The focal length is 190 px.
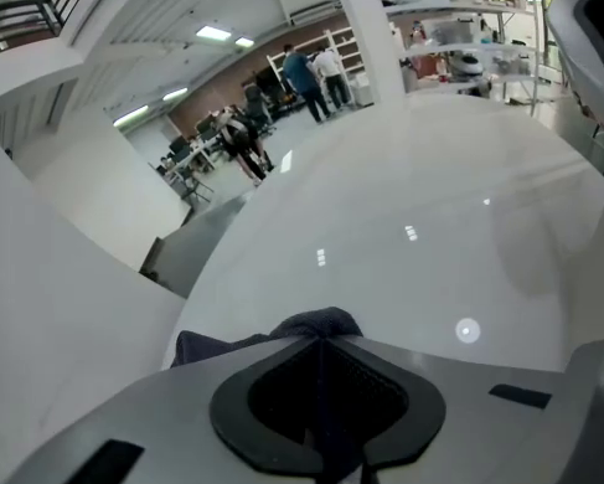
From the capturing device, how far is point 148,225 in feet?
8.58

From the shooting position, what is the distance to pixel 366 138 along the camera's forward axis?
25.0 cm

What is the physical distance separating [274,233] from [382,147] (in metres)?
0.18

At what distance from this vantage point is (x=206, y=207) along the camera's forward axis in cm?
324.3

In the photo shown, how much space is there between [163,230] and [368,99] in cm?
440.9

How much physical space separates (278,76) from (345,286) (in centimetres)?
637.4

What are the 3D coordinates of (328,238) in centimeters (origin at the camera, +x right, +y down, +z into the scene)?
(2.4, -0.3, 16.9)

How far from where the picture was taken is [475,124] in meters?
0.17

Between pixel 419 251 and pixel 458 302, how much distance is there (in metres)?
0.04

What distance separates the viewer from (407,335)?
0.10 metres

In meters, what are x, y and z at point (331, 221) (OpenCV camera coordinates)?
(0.029, -0.020, 0.180)

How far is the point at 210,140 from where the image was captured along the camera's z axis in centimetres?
435.9

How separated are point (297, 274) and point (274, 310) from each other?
3.6 cm

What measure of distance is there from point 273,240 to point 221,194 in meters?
3.53

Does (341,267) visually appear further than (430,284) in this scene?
Yes

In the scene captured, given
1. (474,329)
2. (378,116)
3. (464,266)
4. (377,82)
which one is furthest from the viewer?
(377,82)

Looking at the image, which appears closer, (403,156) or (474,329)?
(474,329)

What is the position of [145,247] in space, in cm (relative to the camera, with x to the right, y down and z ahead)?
(-244.8, 8.2, 249.6)

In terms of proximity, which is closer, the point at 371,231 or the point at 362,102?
the point at 371,231

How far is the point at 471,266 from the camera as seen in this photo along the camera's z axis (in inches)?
3.83

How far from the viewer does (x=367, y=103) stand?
117.27 inches

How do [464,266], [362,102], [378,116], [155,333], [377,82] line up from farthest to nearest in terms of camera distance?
[362,102] > [377,82] > [378,116] > [155,333] > [464,266]

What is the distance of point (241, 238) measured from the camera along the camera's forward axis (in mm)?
233
